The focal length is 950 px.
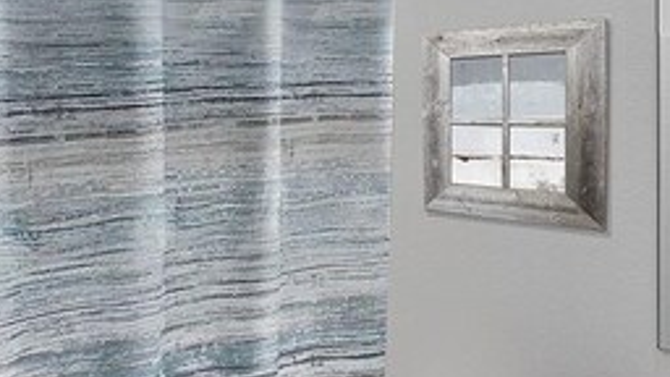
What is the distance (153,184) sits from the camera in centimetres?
178

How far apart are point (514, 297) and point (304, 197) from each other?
0.47 m

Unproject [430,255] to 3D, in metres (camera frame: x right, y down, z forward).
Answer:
(0.21, 0.15, 2.05)

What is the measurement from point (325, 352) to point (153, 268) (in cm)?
41

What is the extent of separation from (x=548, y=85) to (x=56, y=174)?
2.98 feet

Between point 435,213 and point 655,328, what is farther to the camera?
point 435,213

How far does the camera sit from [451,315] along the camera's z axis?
1991 mm

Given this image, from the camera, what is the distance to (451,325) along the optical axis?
1.99 metres

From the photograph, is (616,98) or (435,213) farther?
(435,213)

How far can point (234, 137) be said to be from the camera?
187 centimetres

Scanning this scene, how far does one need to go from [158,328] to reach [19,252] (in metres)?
0.28

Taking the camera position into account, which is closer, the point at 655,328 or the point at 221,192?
the point at 655,328

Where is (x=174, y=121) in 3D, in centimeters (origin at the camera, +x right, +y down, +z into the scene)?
(-30, -12, 182)

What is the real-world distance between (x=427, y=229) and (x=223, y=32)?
1.95ft

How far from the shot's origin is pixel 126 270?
1.76m

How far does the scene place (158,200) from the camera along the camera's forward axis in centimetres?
178

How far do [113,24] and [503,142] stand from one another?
2.51ft

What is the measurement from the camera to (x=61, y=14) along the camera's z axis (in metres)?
1.74

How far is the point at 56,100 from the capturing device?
5.68 ft

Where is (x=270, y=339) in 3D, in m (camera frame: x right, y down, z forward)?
(-0.13, 0.30, 1.89)

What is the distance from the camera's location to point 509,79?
187 centimetres
